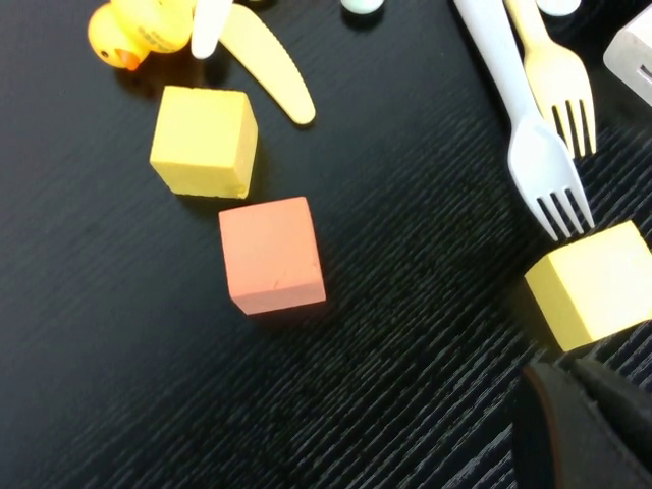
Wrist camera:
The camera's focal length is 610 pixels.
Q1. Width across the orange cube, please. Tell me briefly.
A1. Maybe 35 mm.

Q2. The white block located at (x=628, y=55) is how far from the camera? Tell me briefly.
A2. Roughly 272 mm.

